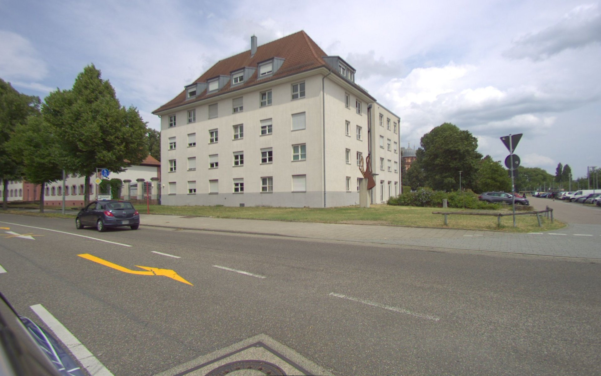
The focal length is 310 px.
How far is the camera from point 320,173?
26436mm

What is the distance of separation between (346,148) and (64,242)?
24.2 m

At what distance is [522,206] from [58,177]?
4112 centimetres

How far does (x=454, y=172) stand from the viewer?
2899 inches

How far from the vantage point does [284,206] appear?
93.5ft

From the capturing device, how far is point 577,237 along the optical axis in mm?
10021

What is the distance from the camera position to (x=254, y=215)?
21.0m

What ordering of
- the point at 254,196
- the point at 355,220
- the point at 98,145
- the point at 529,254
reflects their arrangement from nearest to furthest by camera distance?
the point at 529,254 → the point at 355,220 → the point at 98,145 → the point at 254,196

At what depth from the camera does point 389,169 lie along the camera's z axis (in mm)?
42075

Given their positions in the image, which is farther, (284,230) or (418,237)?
(284,230)

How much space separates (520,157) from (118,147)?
24.7m

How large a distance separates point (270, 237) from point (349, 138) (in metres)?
21.4

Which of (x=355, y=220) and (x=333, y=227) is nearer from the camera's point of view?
(x=333, y=227)

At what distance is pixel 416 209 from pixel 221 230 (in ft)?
59.0

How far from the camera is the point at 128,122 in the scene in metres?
24.2

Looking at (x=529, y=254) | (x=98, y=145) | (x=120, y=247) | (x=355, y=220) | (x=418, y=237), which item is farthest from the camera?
(x=98, y=145)

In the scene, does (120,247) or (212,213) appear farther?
(212,213)

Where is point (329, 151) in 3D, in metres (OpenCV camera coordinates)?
(2.93, -3.07, 27.57)

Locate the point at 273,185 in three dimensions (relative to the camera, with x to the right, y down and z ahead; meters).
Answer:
(-2.13, -0.15, 29.27)

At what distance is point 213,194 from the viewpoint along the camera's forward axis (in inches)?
1345

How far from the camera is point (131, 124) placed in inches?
949

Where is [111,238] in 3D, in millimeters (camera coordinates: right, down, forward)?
(-7025, 1922, 11890)

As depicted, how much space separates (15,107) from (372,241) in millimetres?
53192
